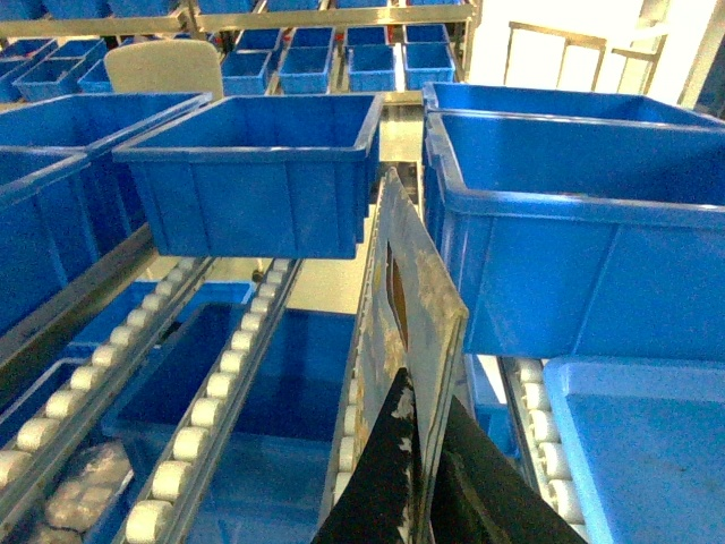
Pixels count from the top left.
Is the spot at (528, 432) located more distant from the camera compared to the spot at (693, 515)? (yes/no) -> yes
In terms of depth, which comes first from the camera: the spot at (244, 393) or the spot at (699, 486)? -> spot at (699, 486)
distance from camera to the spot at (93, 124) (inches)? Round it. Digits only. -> 37
